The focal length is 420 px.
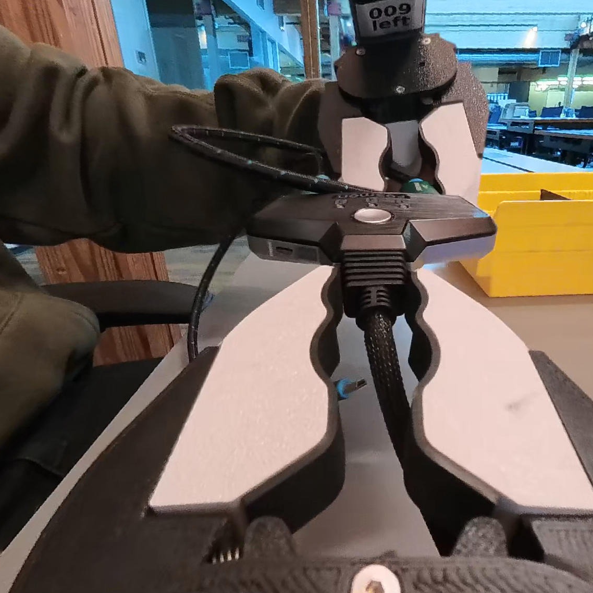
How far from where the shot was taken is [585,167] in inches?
148.45

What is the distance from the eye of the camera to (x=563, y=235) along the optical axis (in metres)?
0.364

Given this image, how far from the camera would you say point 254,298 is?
455 mm

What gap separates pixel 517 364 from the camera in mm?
82

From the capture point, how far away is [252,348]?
0.097 m

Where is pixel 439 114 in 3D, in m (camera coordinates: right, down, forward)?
(0.082, -0.103, 0.227)

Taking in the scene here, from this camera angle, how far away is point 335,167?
0.763ft

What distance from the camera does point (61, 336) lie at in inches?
13.16

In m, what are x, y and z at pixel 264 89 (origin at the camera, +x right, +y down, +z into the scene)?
(-0.019, -0.149, 0.315)

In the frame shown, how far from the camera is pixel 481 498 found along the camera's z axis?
61 mm

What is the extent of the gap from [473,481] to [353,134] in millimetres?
215

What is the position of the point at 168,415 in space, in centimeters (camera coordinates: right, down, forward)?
(-2.2, 2.2, 8.3)

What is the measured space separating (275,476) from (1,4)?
0.985 m

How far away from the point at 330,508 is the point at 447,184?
17.3 centimetres

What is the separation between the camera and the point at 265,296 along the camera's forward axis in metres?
0.458
